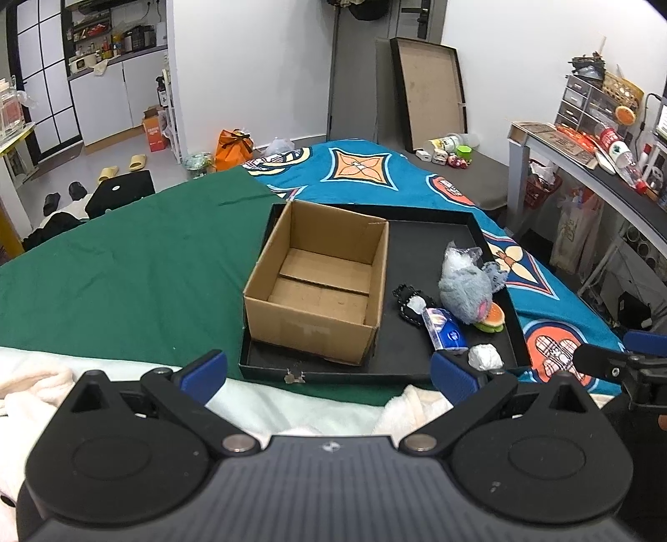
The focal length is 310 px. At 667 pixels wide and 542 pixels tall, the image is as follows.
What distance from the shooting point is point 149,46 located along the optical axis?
5.912 ft

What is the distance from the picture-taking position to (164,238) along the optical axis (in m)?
0.577

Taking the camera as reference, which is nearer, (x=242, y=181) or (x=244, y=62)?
(x=242, y=181)

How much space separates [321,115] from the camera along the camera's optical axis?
6.009 feet

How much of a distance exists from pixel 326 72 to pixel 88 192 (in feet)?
5.728

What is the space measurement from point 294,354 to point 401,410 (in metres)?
0.161

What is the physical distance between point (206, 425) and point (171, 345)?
40.7cm

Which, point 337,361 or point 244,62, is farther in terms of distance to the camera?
point 244,62

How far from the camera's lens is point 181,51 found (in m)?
1.120

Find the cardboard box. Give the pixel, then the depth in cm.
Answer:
[321, 287], 48.2 cm

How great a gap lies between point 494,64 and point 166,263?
1.247 m

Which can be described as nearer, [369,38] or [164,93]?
[369,38]

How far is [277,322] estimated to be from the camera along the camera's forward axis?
0.352m

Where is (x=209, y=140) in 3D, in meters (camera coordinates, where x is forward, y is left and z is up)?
(1.551, 0.682, 0.778)

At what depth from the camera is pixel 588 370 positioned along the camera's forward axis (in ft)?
0.440

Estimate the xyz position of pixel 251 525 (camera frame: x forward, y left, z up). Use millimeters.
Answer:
(37, 13, -40)

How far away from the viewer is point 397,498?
1.70 inches

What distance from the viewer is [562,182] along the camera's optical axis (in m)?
0.770
